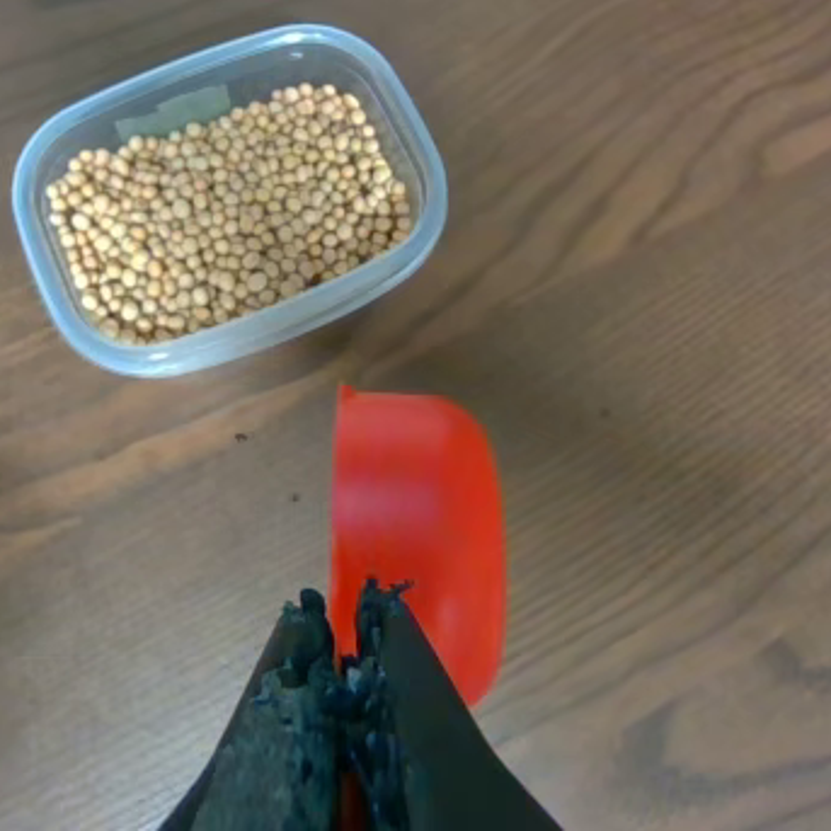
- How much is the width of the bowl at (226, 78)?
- About 15.8 cm
